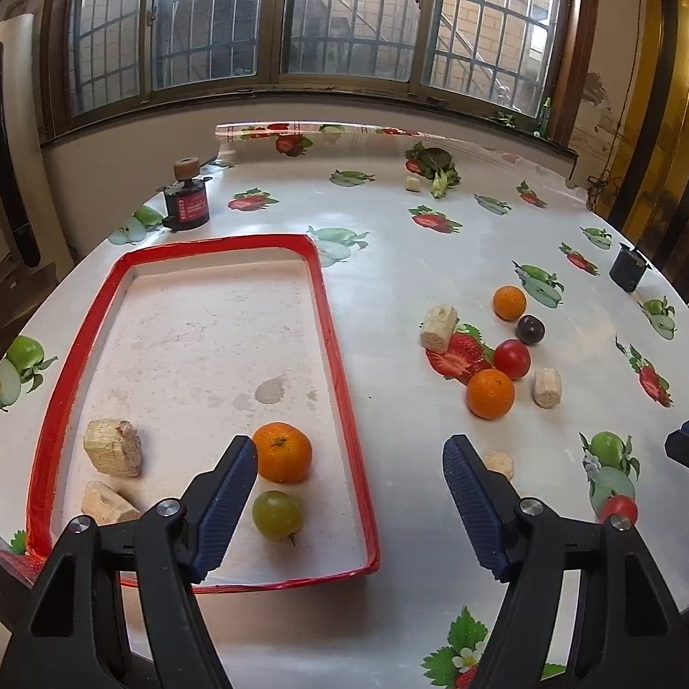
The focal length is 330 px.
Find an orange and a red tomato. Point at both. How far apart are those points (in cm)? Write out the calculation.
Orange: pixel (283, 448), depth ≈ 16.7 cm
Red tomato: pixel (511, 356), depth ≈ 24.1 cm
Gap across the image ≈ 16.9 cm
Depth gap = 24.1 − 16.7 = 7.4 cm
Straight-line distance = √(gap across the image² + depth gap²) = √(16.9² + 7.4²) = 18.4 cm
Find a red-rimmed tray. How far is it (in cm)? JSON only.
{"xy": [184, 332], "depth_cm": 25.2}
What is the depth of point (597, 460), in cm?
20.5
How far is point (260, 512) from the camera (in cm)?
14.9
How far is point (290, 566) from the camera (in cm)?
15.0
